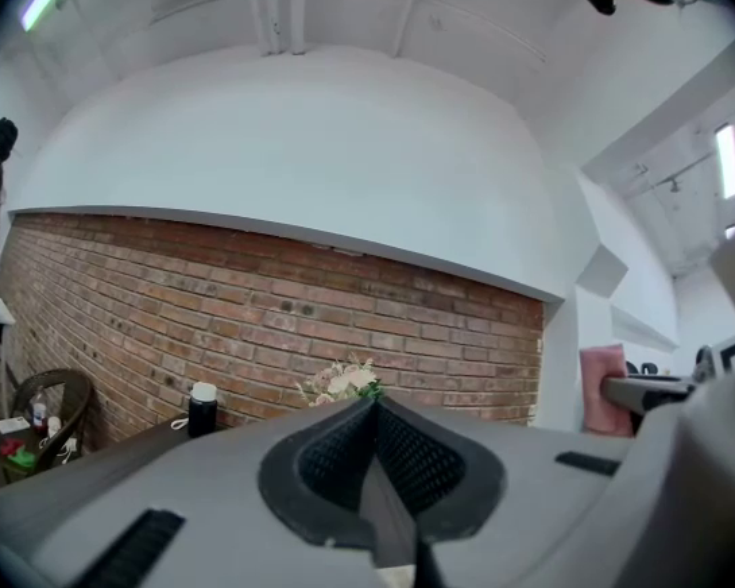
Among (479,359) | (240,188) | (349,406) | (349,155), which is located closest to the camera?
(349,406)

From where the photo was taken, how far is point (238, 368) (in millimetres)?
586

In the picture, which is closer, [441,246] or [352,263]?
[441,246]

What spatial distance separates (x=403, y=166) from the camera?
684 millimetres

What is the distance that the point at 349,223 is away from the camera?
1.970ft

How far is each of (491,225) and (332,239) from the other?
60.2 cm

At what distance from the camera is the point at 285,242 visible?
0.700m

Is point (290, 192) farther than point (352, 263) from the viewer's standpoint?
No

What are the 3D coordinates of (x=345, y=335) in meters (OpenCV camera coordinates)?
(-0.072, 0.137, 0.667)

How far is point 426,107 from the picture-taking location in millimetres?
812

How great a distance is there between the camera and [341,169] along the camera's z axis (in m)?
0.639

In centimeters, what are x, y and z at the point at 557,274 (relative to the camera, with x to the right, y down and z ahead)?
(86.6, -8.9, 72.3)

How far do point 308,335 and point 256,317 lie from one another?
0.185m

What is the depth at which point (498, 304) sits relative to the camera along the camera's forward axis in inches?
30.97

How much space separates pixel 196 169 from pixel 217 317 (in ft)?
1.860

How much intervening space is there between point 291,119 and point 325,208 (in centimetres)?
50.3

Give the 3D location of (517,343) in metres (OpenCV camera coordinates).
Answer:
(0.659, 0.218, 0.765)

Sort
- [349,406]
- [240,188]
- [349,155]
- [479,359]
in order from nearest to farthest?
[349,406] → [240,188] → [349,155] → [479,359]

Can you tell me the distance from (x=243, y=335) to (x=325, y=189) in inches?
21.74

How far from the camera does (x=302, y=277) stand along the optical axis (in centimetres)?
68.5

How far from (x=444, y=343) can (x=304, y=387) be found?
0.514 metres

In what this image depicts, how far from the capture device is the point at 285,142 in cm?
63.4
